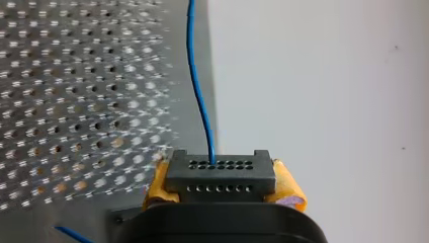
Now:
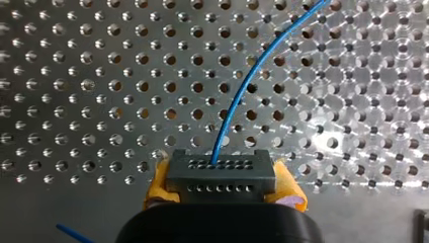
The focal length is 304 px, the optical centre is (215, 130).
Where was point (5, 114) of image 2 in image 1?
out of view
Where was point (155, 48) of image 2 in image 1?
out of view
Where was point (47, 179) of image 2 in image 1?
out of view
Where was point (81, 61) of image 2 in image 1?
out of view
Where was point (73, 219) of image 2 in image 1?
out of view
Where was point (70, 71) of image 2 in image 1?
out of view
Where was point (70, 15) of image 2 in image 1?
out of view
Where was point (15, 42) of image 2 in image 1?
out of view
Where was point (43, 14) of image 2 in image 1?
out of view
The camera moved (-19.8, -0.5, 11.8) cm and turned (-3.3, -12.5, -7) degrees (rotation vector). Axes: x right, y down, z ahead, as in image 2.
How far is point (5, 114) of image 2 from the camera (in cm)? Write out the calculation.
Match in image 1: out of view, so can't triangulate
Estimated depth ≈ 22.5 cm
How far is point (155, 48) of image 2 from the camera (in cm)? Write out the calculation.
Match in image 1: out of view, so can't triangulate
Estimated depth ≈ 22.4 cm
